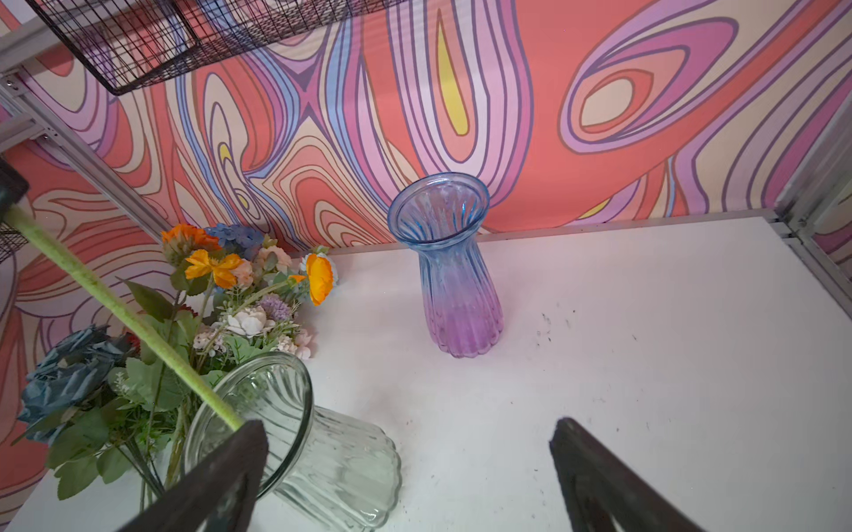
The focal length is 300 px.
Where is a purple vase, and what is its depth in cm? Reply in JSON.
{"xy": [436, 215], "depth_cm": 32.7}
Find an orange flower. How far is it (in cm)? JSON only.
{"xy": [205, 264], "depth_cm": 44.5}
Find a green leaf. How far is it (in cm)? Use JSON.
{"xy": [78, 471], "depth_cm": 39.5}
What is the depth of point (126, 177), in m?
0.654
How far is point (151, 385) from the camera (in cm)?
41.6
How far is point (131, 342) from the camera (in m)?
0.464
